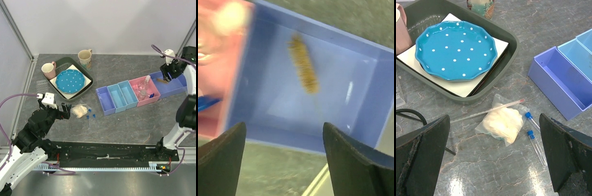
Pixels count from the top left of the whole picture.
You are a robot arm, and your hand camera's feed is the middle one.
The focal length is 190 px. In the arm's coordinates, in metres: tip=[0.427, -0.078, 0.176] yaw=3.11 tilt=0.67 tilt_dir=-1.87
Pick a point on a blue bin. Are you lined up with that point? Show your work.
Blue bin: pixel (364, 86)
Where the gripper would land, going straight down: (264, 93)
Gap right in the image ≈ 0.177 m
Gap up in the image ≈ 0.005 m
Image right, in the arm's axes = (cos(yaw), sin(yaw)) = (cos(3.11), sin(3.11)) = (-1.000, 0.032)
Image up, in the arm's axes = (-sin(yaw), cos(yaw)) = (-0.032, -1.000)
Move = gap right × image right + gap up × image up = 0.177 × (-1.000, 0.032) + 0.005 × (-0.032, -1.000) = (-0.177, 0.001) m
Target = tip + move = (0.427, -0.078) + (-0.177, 0.001) = (0.250, -0.077) m
Length of the move = √((-0.177)² + 0.001²) = 0.177 m
Lined up (within 0.02 m)? 0.177 ≥ 0.02, so no
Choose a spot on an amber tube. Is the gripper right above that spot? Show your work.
Amber tube: pixel (304, 65)
Where the gripper would land, going straight down: (264, 93)
Gap right in the image ≈ 0.064 m
Gap up in the image ≈ 0.043 m
Image right, in the arm's axes = (cos(yaw), sin(yaw)) = (cos(3.11), sin(3.11)) = (-1.000, 0.032)
Image up, in the arm's axes = (-sin(yaw), cos(yaw)) = (-0.032, -1.000)
Move = gap right × image right + gap up × image up = 0.064 × (-1.000, 0.032) + 0.043 × (-0.032, -1.000) = (-0.065, -0.041) m
Target = tip + move = (0.427, -0.078) + (-0.065, -0.041) = (0.362, -0.119) m
Length of the move = √((-0.065)² + (-0.041)²) = 0.077 m
Lined up (within 0.02 m)? 0.077 ≥ 0.02, so no
